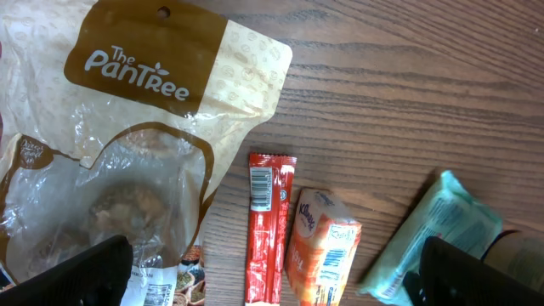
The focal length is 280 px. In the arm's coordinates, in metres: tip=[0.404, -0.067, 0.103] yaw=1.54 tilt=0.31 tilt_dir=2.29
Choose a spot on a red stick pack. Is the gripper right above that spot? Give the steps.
Red stick pack: at (270, 168)
Spot straight below the gripper: (236, 164)
Offset right in the image ≈ 0.024 m
Offset up in the image ≈ -0.001 m
Image right, in the arm's axes = (cos(yaw), sin(yaw)) = (cos(1.54), sin(1.54)) = (0.031, 1.000)
Image up, in the arm's axes = (-sin(yaw), cos(yaw)) = (-1.000, 0.031)
Move = offset right · image right + offset up · image up = 0.024 · (0.031, 1.000) + (-0.001) · (-1.000, 0.031) = (0.002, 0.024) m
Goal = tip + move = (0.404, -0.067) + (0.002, 0.024) = (0.406, -0.043) m
Distance to move = √(0.002² + 0.024²) = 0.024 m
Lined up (within 0.02 m)? 0.024 ≥ 0.02, so no
